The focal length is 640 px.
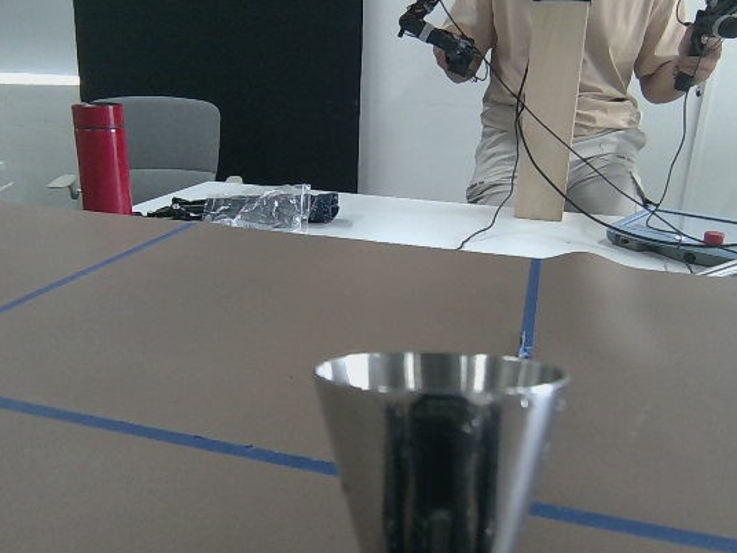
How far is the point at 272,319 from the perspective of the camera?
501 millimetres

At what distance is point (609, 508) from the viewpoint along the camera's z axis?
0.301 metres

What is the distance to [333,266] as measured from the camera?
62.7 centimetres

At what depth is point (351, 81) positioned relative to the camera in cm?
245.6

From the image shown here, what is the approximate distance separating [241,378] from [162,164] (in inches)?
79.02

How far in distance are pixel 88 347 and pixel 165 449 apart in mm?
149

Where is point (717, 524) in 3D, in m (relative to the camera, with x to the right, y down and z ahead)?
(0.161, 0.114, 0.291)

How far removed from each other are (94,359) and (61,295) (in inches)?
5.42

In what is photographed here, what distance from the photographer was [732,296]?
571 millimetres

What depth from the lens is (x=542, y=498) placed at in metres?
0.307

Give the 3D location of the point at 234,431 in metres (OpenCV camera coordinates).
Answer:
(-0.074, 0.086, 0.356)

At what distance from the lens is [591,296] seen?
56.4 centimetres

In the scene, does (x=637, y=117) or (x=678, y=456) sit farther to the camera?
(x=637, y=117)

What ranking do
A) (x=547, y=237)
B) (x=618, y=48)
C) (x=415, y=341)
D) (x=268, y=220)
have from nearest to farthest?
1. (x=415, y=341)
2. (x=268, y=220)
3. (x=547, y=237)
4. (x=618, y=48)

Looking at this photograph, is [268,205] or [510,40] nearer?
[268,205]

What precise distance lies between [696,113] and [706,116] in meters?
0.034

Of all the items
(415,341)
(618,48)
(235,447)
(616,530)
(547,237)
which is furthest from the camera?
(618,48)

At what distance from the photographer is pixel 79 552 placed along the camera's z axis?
268 millimetres

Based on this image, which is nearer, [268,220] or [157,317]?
[157,317]

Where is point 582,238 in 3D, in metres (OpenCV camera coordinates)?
(0.380, -0.067, 1.130)

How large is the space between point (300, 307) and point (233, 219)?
51.7 centimetres

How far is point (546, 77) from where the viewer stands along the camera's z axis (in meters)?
1.170

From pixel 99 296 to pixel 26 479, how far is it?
24.9cm
